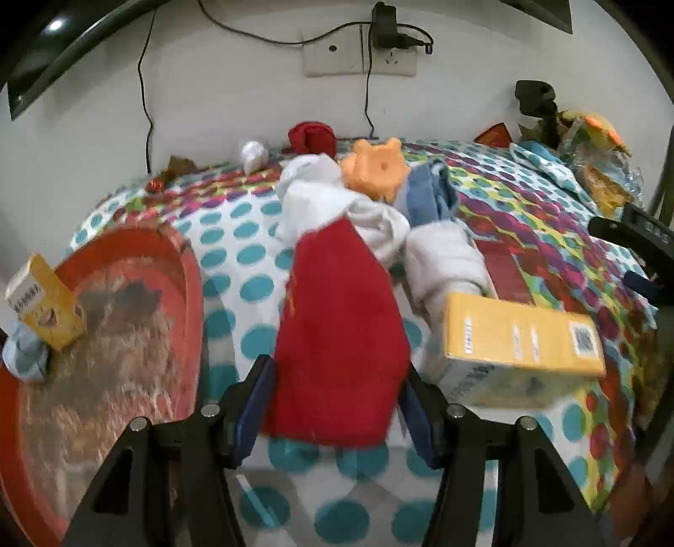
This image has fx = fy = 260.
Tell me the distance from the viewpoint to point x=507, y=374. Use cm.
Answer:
8
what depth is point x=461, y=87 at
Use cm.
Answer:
29
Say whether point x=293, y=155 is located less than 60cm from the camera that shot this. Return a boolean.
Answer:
True
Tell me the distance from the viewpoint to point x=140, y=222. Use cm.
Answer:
19
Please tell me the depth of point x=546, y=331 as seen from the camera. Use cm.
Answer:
8
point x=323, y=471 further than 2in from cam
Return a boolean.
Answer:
True
